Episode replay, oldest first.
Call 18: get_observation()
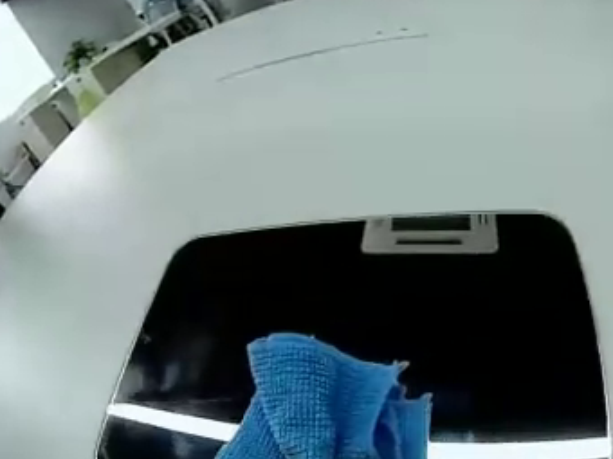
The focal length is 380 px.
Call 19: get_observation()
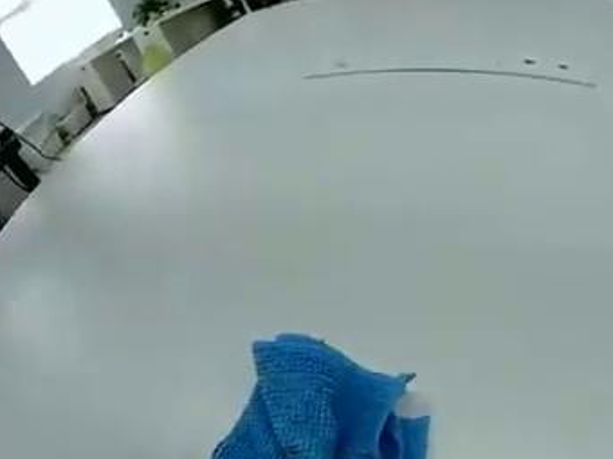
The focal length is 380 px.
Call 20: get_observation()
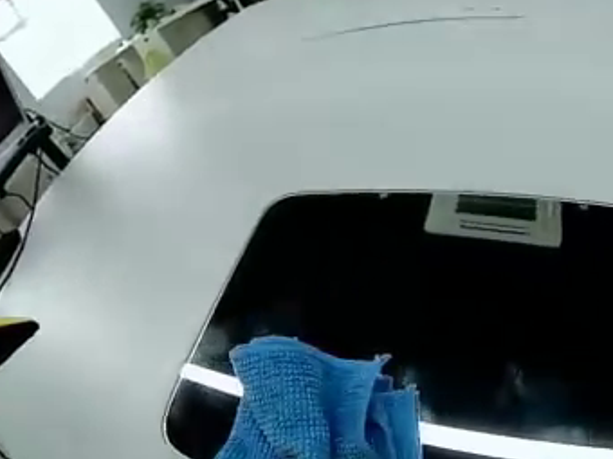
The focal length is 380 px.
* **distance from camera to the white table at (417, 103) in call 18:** 29.4 centimetres.
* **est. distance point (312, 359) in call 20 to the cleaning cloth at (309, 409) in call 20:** 1.8 centimetres.
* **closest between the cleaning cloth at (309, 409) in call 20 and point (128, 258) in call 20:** The cleaning cloth at (309, 409) in call 20.
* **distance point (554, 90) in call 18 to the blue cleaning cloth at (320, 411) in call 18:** 32.2 centimetres.
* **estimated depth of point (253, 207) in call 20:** 25.6 centimetres.
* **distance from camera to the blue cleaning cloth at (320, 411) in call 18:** 10.2 centimetres.
